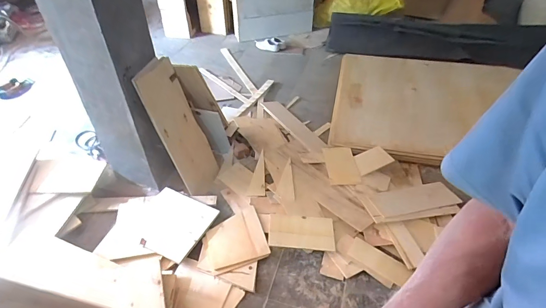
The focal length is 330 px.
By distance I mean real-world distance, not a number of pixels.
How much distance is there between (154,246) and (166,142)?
1.602 feet

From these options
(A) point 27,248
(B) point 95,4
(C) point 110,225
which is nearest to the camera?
(B) point 95,4

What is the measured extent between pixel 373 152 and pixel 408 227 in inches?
19.74

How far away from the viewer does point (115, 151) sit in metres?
1.67

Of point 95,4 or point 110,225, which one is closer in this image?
point 95,4

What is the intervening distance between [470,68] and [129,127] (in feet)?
7.68

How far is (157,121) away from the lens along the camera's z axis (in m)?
1.56

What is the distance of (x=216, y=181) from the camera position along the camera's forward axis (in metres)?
1.84

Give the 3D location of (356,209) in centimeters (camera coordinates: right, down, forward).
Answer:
(39.9, 26.6, 160.6)

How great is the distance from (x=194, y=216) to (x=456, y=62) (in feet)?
7.14

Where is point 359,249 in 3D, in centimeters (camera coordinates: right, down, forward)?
(38.8, 43.0, 150.6)

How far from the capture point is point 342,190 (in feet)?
5.66

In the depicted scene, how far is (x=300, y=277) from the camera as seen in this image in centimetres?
142.7

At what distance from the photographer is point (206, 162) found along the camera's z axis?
1796 mm

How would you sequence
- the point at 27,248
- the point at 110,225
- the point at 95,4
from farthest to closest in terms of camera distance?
the point at 110,225 → the point at 27,248 → the point at 95,4

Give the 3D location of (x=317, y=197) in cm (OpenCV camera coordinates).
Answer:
(21.8, 21.3, 165.9)

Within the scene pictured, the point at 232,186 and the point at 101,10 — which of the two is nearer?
the point at 101,10

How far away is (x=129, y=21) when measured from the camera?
135.7 cm

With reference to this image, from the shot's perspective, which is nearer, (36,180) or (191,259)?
(191,259)

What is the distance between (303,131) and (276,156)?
387 mm

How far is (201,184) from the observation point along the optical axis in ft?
5.89

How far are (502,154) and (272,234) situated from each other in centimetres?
131.2

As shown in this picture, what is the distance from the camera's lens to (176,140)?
164.2cm
